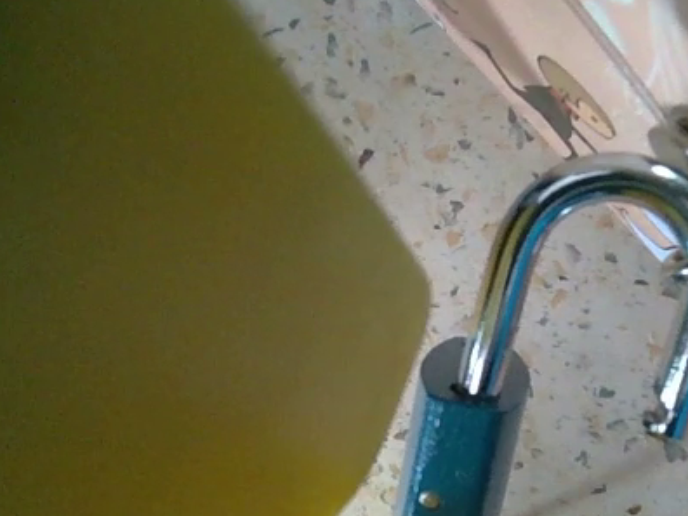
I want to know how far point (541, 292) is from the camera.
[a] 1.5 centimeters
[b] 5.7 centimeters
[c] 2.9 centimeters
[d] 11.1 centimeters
d
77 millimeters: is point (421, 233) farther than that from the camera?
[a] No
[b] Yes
b
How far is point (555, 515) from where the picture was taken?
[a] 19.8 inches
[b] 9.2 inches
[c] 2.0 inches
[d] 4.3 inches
d
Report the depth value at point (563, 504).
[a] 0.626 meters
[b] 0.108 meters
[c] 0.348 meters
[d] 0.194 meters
b
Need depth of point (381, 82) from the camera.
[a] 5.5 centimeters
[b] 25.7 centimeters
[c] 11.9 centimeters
c
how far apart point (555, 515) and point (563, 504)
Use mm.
2 millimeters.
